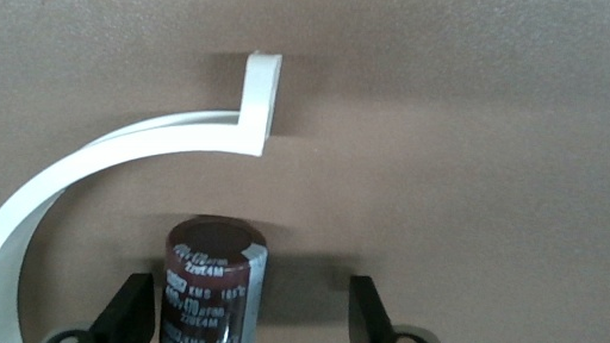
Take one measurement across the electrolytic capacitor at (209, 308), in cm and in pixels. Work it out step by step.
Actual size ≈ 2.8 cm
Opposite edges: (161, 304), (257, 312)
Size in the image = √((257 - 161)² + (312 - 304)²) = 96 px
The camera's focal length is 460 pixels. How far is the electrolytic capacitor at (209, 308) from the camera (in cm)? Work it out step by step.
Distance = focal length · actual size / size in the image = 460 · 2.8 / 96 = 13.4 cm
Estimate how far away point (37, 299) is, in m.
0.161
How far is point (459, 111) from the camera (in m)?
0.139
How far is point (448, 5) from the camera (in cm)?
13.1
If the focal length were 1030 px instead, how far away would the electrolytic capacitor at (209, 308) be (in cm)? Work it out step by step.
Distance = focal length · actual size / size in the image = 1030 · 2.8 / 96 = 30.0 cm
